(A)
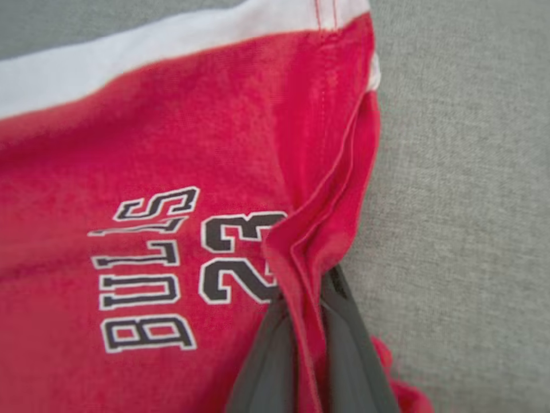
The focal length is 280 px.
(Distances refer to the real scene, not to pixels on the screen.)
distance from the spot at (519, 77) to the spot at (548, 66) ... 1.4cm
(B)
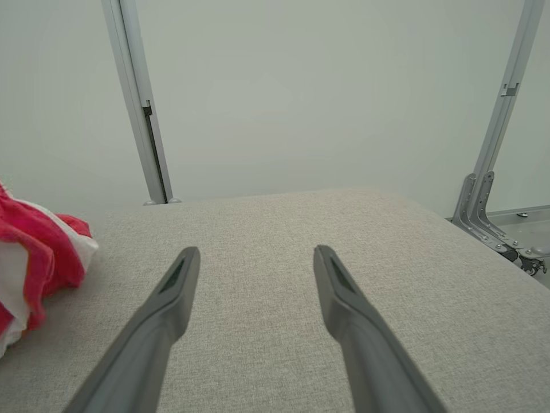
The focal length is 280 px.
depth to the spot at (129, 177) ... 77.6cm
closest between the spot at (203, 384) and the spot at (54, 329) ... The spot at (203, 384)
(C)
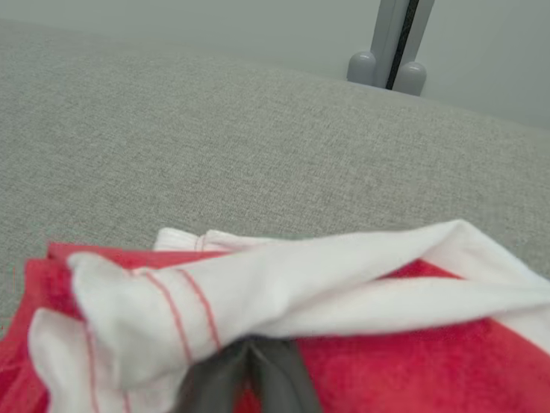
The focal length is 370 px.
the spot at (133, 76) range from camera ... 27.3cm
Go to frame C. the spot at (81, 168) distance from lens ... 19.4cm
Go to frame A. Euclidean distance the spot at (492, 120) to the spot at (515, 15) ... 5.9cm
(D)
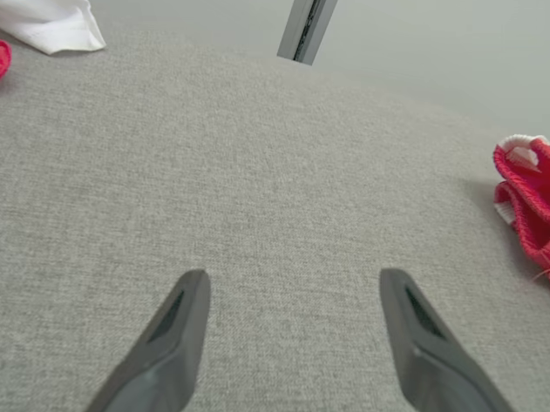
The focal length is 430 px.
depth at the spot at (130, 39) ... 32.2cm
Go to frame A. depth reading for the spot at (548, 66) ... 10.3cm
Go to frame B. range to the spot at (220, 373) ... 19.1cm
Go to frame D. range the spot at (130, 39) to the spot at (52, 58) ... 7.3cm
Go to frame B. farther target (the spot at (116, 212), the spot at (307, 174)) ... The spot at (307, 174)
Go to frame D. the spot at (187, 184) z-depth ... 20.7cm
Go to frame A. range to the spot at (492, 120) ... 9.8cm
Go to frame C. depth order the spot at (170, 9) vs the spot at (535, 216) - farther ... The spot at (170, 9)
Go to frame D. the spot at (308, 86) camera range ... 36.1cm
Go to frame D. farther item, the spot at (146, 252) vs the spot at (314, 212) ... The spot at (314, 212)
